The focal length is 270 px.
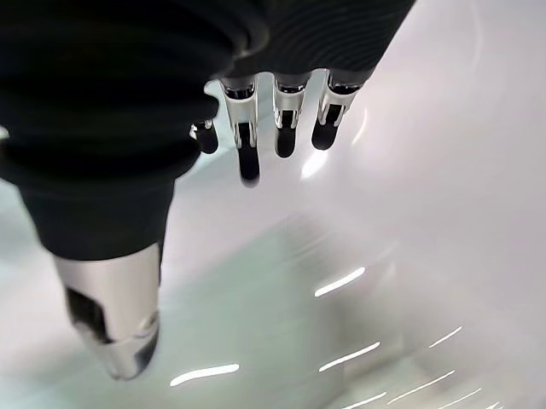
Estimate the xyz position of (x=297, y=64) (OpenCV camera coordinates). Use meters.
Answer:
(0.011, -0.048, 0.085)

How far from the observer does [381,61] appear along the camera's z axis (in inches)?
27.51

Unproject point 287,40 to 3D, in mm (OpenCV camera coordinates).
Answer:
(7, -48, 73)

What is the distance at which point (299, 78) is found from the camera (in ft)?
0.33

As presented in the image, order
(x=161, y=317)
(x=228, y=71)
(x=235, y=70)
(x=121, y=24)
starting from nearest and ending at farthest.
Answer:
(x=121, y=24) < (x=228, y=71) < (x=235, y=70) < (x=161, y=317)

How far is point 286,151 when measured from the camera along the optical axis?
0.19 m

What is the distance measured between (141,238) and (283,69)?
0.225ft

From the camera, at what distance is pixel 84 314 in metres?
0.07

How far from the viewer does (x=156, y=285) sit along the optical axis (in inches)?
3.23

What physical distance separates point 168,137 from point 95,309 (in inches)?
1.93

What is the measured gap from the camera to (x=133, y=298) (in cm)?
7.3

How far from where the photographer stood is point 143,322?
0.08m

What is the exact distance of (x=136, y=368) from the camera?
8.8cm

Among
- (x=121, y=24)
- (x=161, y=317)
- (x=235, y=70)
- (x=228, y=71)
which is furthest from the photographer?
(x=161, y=317)

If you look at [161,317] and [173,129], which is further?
[161,317]

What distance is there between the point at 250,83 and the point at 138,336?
106 mm

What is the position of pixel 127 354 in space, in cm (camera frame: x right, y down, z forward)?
(-4.1, 4.2, 8.1)

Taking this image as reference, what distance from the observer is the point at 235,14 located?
0.180 ft

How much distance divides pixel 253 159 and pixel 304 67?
0.09 meters

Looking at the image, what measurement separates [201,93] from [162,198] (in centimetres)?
2.7

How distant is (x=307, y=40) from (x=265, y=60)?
14 millimetres

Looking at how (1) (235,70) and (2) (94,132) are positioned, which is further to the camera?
(1) (235,70)

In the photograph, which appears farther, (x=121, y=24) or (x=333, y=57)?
(x=333, y=57)
